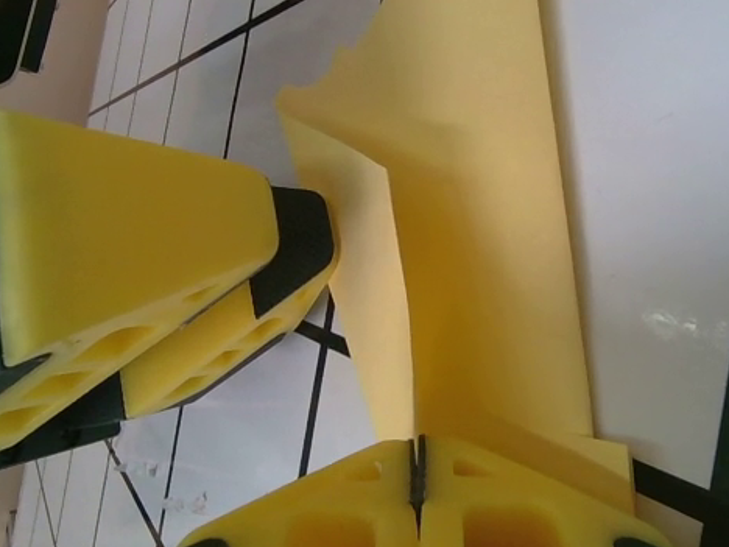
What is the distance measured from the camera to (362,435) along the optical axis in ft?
0.449

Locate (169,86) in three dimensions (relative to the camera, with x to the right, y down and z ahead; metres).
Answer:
(-0.104, -0.100, 0.331)

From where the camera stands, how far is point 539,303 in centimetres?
9.6

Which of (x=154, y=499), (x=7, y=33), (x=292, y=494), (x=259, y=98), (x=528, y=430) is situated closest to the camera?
(x=292, y=494)

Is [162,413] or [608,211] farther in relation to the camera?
[162,413]

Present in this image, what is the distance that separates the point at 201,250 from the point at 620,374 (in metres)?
0.063

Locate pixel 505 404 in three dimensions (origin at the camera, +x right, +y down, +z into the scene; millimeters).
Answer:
(23, 21, 99)

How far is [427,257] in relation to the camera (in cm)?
11.9

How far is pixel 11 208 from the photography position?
0.081 metres

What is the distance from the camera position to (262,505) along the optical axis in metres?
0.073

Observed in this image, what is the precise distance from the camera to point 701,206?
0.252ft

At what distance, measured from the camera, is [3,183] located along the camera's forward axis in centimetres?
8.2

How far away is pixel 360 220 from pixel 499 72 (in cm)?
4.2

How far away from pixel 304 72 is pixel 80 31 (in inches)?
20.16

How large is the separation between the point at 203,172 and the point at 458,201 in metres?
0.046

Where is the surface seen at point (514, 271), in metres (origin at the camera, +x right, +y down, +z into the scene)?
(0.025, 0.000, 0.101)

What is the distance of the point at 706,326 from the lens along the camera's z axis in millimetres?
75

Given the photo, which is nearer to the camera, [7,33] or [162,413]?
[7,33]

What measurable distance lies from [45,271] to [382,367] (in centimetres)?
6.7

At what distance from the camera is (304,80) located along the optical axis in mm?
186

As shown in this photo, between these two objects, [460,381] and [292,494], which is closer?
[292,494]

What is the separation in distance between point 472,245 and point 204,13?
23.8 centimetres

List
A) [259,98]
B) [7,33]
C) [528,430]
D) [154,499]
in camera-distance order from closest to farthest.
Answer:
[528,430], [7,33], [259,98], [154,499]
